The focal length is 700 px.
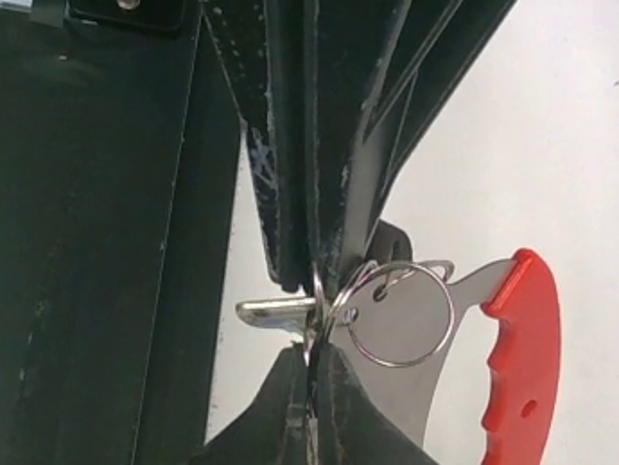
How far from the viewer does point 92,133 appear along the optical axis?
414 millimetres

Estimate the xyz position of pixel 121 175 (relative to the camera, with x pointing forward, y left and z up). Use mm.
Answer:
(408, 108, 33)

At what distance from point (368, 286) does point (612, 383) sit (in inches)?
13.12

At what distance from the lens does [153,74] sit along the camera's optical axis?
439 mm

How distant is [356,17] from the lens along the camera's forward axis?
10.4 centimetres

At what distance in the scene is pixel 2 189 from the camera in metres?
0.39

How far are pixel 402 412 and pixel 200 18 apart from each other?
1.172 feet

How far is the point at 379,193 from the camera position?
0.462 feet

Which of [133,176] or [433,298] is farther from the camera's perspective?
[133,176]

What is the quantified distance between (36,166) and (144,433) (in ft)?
0.53

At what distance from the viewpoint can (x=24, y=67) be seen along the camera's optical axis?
421mm

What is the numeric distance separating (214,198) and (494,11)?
0.29 meters

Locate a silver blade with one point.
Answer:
(275, 311)

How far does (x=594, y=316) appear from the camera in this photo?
44.3 centimetres

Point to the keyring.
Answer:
(451,325)

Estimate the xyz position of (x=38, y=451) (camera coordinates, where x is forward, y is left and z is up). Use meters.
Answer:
(0.342, 0.135, -0.109)

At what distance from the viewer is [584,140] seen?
497 mm

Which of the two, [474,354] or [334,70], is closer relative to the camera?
[334,70]

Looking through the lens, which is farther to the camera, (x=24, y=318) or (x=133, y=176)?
(x=133, y=176)
